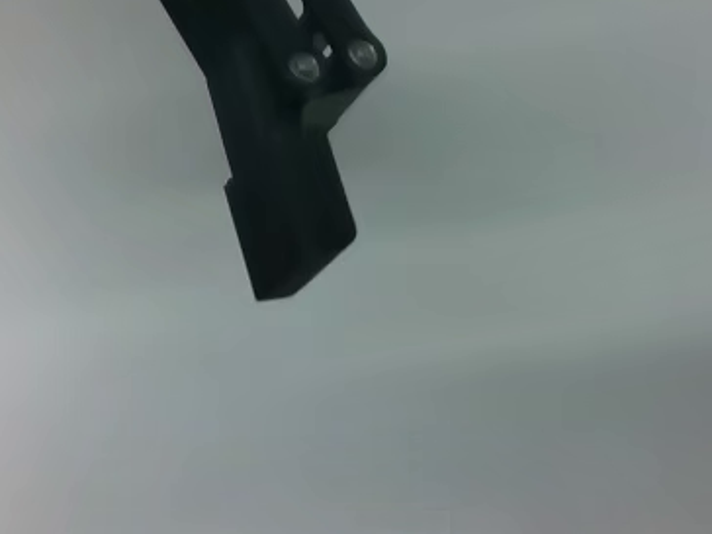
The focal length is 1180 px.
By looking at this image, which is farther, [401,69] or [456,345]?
[401,69]

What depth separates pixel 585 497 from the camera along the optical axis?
256 millimetres

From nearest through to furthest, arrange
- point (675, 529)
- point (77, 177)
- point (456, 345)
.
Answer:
point (675, 529) → point (456, 345) → point (77, 177)

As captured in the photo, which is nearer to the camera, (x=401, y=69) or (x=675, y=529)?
(x=675, y=529)

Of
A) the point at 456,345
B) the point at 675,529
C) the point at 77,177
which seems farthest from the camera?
the point at 77,177

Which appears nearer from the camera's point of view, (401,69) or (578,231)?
(578,231)

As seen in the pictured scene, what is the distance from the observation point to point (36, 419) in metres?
0.276

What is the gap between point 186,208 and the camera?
0.320m

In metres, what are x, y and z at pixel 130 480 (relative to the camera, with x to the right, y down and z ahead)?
(-0.050, 0.048, 0.264)

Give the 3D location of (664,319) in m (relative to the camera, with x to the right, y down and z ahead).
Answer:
(0.074, 0.013, 0.287)

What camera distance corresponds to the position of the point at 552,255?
30.3 cm

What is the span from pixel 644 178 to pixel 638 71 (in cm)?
4.5

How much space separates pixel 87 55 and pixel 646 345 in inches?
7.57

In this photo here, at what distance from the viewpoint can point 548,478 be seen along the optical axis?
25.9 cm

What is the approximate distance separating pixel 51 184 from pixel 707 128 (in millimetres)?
182

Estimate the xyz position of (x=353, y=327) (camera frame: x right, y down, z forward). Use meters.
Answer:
(-0.001, 0.015, 0.290)

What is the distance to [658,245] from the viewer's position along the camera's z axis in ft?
0.994

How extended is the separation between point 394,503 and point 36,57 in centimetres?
19.1

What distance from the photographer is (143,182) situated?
1.074ft

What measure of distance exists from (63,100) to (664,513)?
0.682 ft

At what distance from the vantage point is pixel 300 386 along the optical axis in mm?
279

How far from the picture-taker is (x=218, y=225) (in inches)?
12.41

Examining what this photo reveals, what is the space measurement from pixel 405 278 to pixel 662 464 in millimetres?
78
